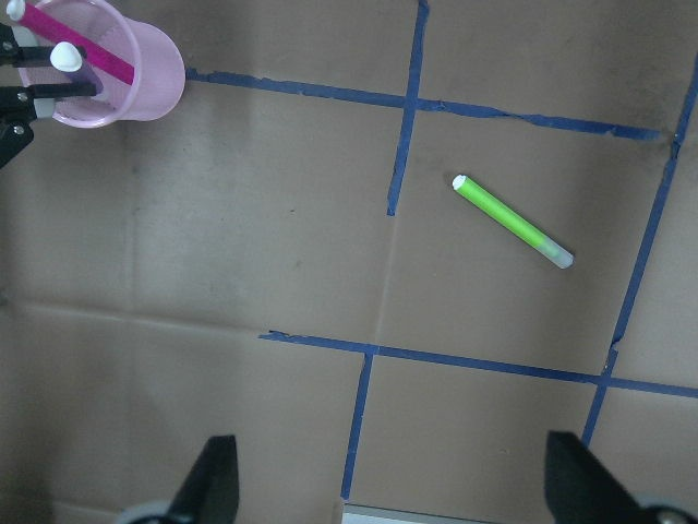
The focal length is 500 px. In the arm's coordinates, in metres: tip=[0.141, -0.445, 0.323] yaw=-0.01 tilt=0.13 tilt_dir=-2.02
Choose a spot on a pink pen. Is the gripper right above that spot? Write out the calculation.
Pink pen: pixel (98, 55)
Going straight down, the gripper lands at: (383, 251)
Offset right in the image ≈ -0.213 m
Offset up in the image ≈ 0.167 m
Image right, in the arm's axes = (cos(yaw), sin(yaw)) = (cos(-0.01), sin(-0.01)) = (1.000, -0.010)
Image up, in the arm's axes = (-sin(yaw), cos(yaw)) = (0.010, 1.000)
Move = offset right * image right + offset up * image up = -0.213 * (1.000, -0.010) + 0.167 * (0.010, 1.000) = (-0.211, 0.169) m
New position = tip + move = (0.141, -0.445) + (-0.211, 0.169) = (-0.070, -0.276) m
Length of the move = sqrt((-0.211)^2 + 0.169^2) = 0.270 m
Lined up (within 0.02 m)? 0.270 >= 0.02, so no
